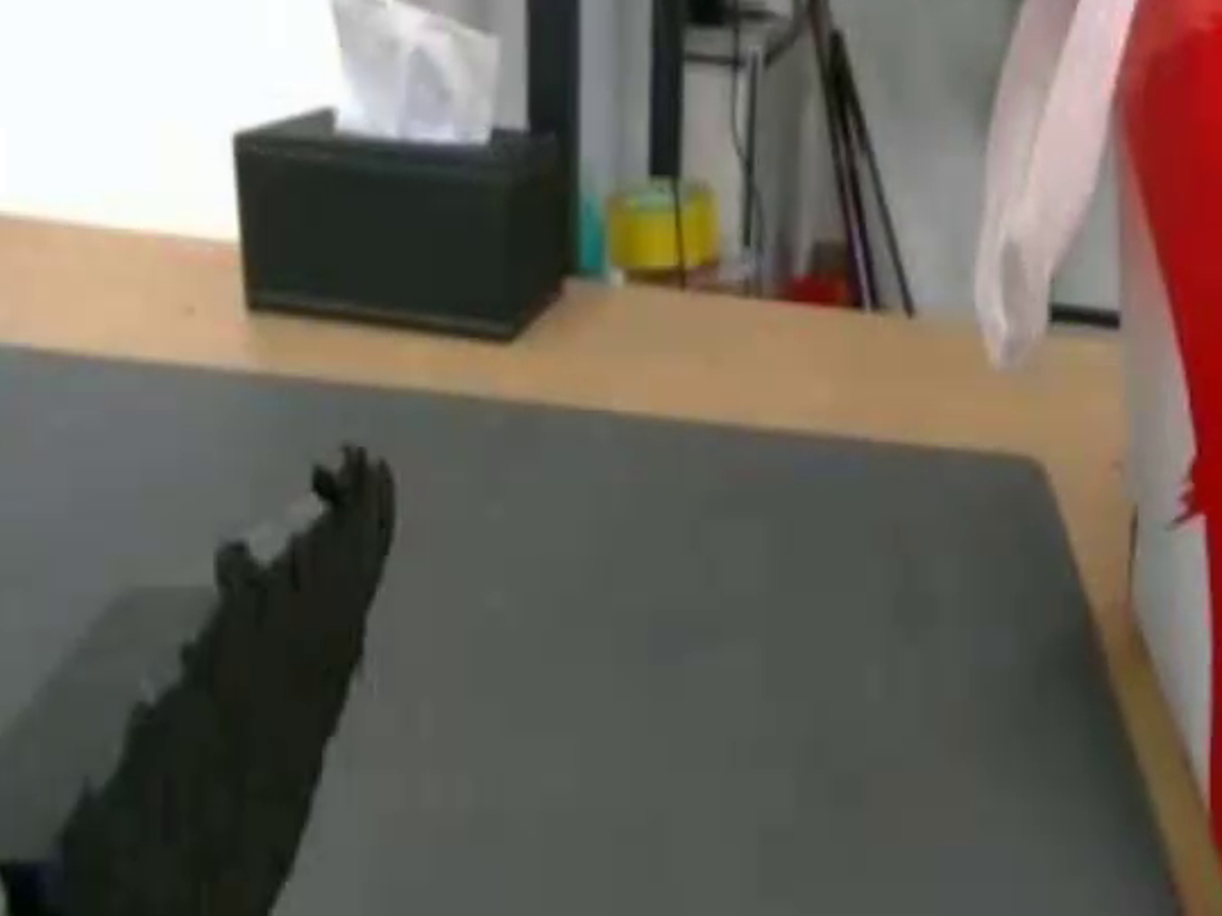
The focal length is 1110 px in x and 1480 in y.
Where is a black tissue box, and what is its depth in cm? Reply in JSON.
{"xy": [436, 236], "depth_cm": 74.8}
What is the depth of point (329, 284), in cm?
76.9
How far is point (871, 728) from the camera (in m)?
0.437
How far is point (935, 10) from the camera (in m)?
2.926
